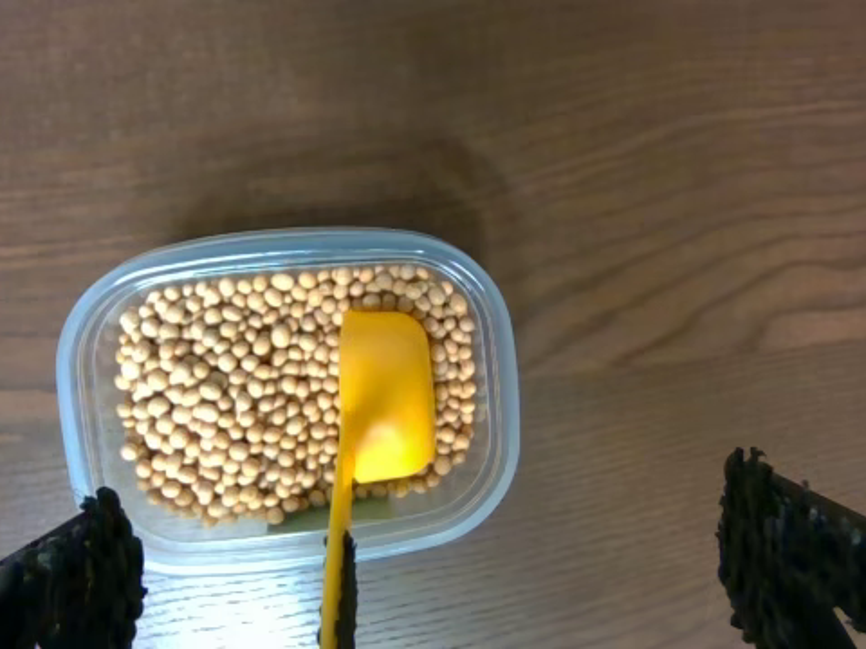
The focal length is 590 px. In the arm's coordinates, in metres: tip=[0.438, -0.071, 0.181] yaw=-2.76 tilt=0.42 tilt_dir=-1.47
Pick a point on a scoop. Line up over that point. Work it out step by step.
Scoop: at (386, 442)
Going straight down, the gripper lands at: (368, 413)
Offset right in the picture ≈ 0.007 m
Offset up in the picture ≈ -0.010 m
Picture right, in the arm's axes = (cos(yaw), sin(yaw)) = (cos(-2.76), sin(-2.76)) = (-0.928, -0.372)
Picture up, in the arm's axes = (-sin(yaw), cos(yaw)) = (0.372, -0.928)
Move = offset right * picture right + offset up * picture up = 0.007 * (-0.928, -0.372) + (-0.010) * (0.372, -0.928) = (-0.010, 0.007) m
New position = tip + move = (0.438, -0.071) + (-0.010, 0.007) = (0.428, -0.064) m
Distance to move = sqrt((-0.010)^2 + 0.007^2) = 0.012 m
Lined up already (within 0.02 m)? 0.012 < 0.02, so yes
